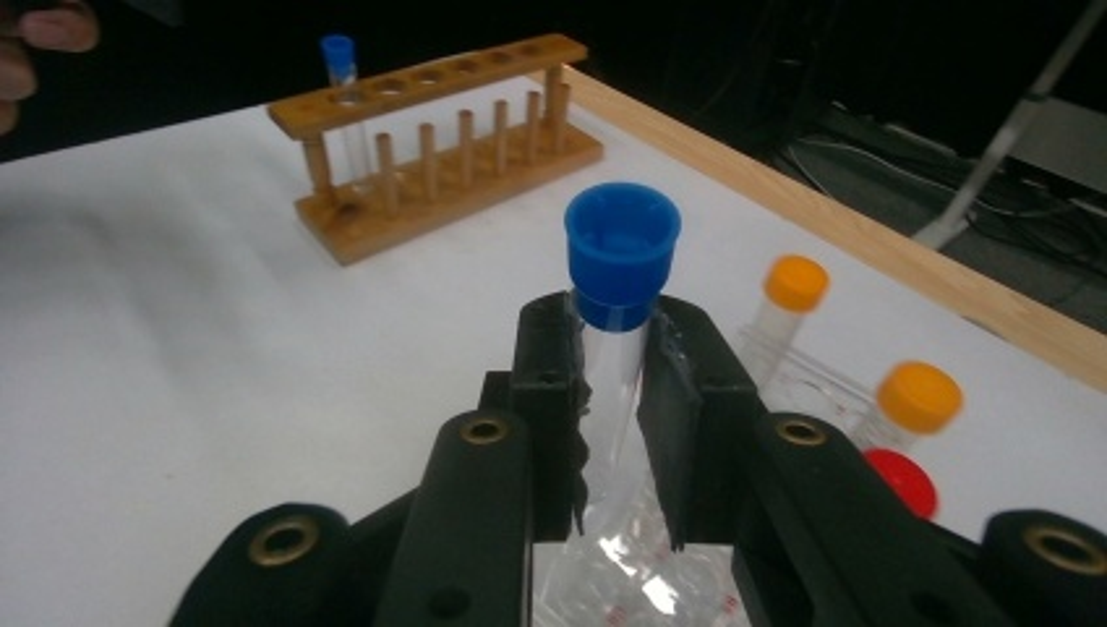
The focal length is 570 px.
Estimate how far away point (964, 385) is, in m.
0.333
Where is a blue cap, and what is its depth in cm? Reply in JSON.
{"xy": [620, 215], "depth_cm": 7.0}
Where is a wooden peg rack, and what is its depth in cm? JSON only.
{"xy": [424, 192], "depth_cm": 39.2}
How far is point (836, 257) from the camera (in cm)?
41.3
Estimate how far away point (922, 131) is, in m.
1.923
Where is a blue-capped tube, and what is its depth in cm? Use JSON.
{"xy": [335, 45], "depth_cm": 32.5}
